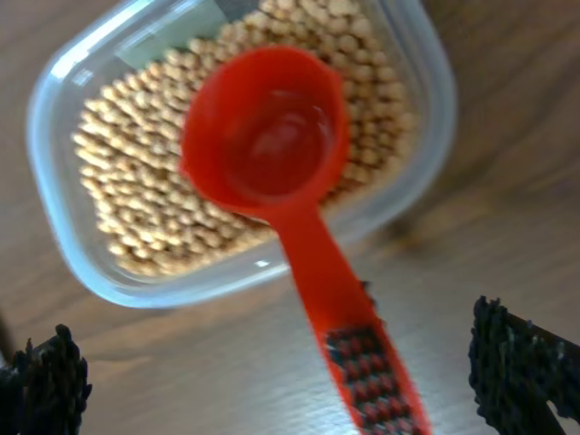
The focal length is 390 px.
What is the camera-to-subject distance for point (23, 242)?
0.822ft

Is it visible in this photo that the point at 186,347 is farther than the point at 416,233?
Yes

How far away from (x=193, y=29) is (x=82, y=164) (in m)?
0.078

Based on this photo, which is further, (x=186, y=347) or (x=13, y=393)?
(x=186, y=347)

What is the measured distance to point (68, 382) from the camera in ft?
0.281

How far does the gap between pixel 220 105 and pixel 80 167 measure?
0.232 feet

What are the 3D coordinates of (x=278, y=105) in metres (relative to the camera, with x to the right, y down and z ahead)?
(-0.005, -0.047, 0.163)

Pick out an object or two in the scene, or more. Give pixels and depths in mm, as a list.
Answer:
- red scoop (267, 139): 168 mm

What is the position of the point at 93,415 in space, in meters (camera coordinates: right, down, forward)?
(-0.123, 0.124, 0.236)

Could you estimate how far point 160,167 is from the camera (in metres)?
0.170

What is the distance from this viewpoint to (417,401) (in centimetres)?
11.5

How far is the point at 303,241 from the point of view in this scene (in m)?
0.127

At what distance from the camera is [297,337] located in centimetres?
20.8

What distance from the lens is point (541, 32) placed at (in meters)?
0.185

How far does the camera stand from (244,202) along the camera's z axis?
0.146 m

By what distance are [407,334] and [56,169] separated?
0.180 metres

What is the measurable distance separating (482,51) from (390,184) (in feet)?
0.352

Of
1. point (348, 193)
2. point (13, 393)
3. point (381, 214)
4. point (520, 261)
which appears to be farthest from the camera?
point (520, 261)
